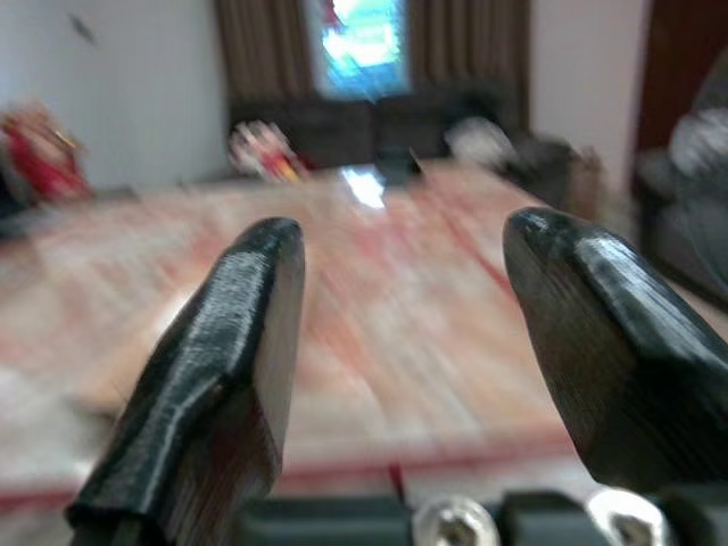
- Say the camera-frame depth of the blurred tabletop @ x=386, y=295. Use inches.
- It's 18.3 in away.
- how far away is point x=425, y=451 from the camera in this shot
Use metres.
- That's 0.274 m.
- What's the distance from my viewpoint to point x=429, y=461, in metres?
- Point x=429, y=461 sits about 0.267 m away.
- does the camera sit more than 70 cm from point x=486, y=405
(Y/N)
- N
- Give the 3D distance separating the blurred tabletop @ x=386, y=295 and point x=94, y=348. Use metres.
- Straight line: 0.277 m.
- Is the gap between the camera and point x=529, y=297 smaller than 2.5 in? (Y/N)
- N
